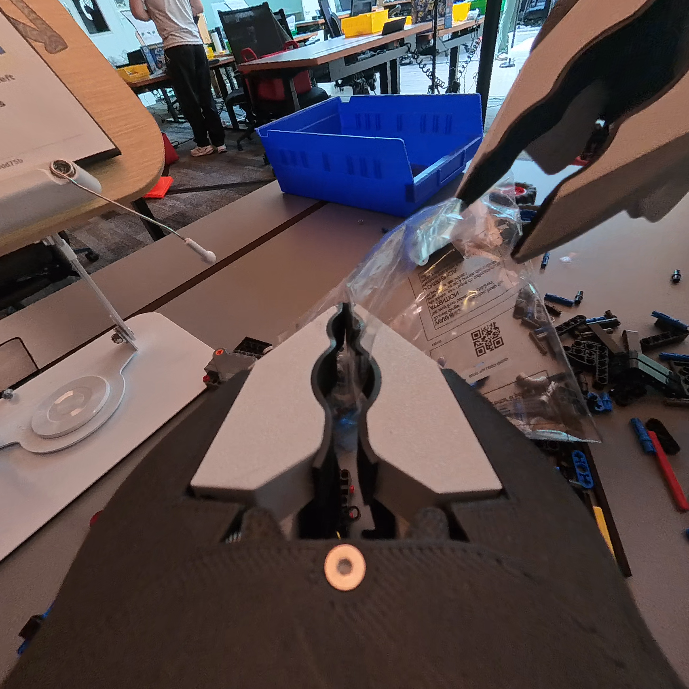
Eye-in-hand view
What's the z-distance of the surface at (603, 461) from the camera? [cm] Answer: 20.5 cm
Which sits in front relative to the camera, the blue bin at (371, 155) or the surface at (602, 456)? Answer: The surface at (602, 456)
What distance separates the surface at (678, 589) from the camera? [cm] Answer: 16.0 cm
Assess if the surface at (20, 450) is at a larger distance from the camera than the person at (178, 37). True or false? Answer: False
Tell me how far it is between the person at (178, 37) and the blue bin at (371, 155). [cm] Answer: 377.4 cm
